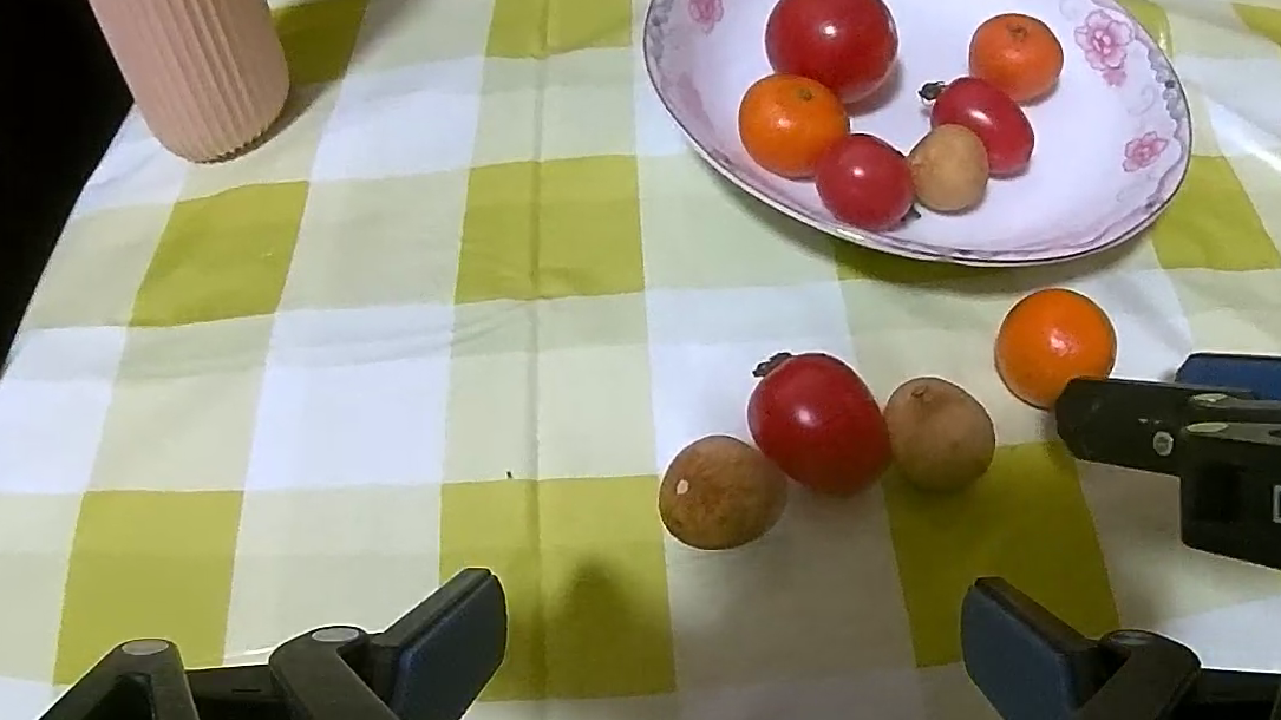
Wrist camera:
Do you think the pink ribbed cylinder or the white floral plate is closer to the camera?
pink ribbed cylinder
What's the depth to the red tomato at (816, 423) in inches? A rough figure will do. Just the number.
8
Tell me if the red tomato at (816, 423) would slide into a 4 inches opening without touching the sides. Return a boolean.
True
